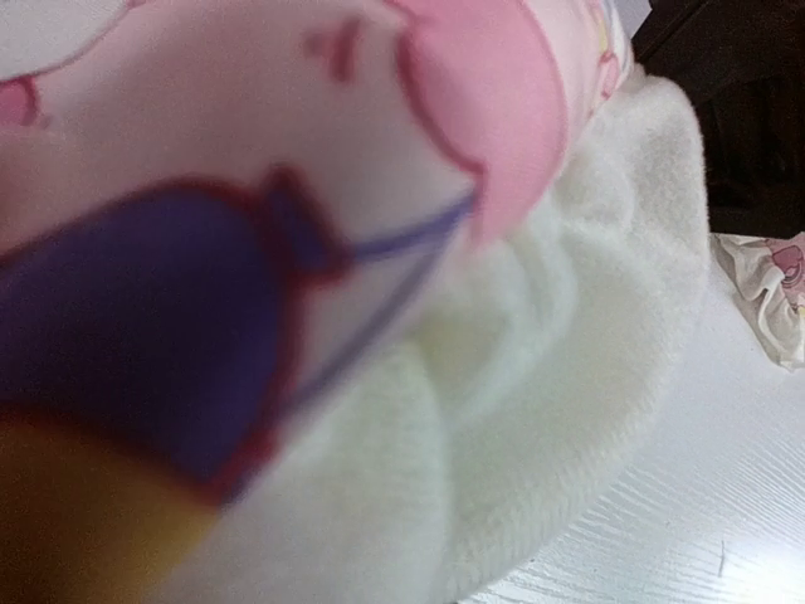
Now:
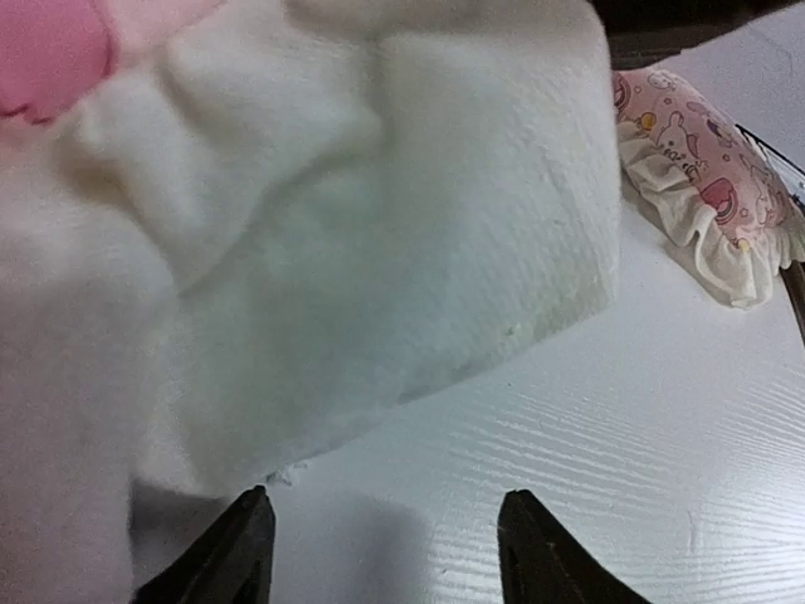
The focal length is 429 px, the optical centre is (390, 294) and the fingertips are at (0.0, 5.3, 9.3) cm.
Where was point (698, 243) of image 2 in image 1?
[764, 302]
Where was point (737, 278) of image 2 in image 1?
[790, 341]
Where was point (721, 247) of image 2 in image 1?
[782, 308]
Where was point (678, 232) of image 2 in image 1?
[748, 286]
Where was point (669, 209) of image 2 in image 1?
[744, 263]
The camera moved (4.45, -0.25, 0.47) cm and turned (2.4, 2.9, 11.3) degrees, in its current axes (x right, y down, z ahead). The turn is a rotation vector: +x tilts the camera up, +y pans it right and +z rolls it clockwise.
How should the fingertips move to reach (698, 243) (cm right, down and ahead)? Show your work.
Match in image 1: (764, 302)
Lens distortion: too large to triangulate
Depth ≈ 22.3 cm
Right of the camera ≈ 19.6 cm
Down from the camera ≈ -3.2 cm
Offset = (right, down, depth) - fingertips = (19.6, -3.2, 22.3) - (0.0, 5.3, 9.3) = (19.6, -8.5, 13.0) cm
Between the fingers? no
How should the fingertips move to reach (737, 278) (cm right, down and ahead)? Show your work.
Match in image 1: (790, 341)
Lens distortion: too large to triangulate
Depth ≈ 21.3 cm
Right of the camera ≈ 22.3 cm
Down from the camera ≈ -1.0 cm
Offset = (right, down, depth) - fingertips = (22.3, -1.0, 21.3) - (0.0, 5.3, 9.3) = (22.3, -6.3, 12.0) cm
Between the fingers? no
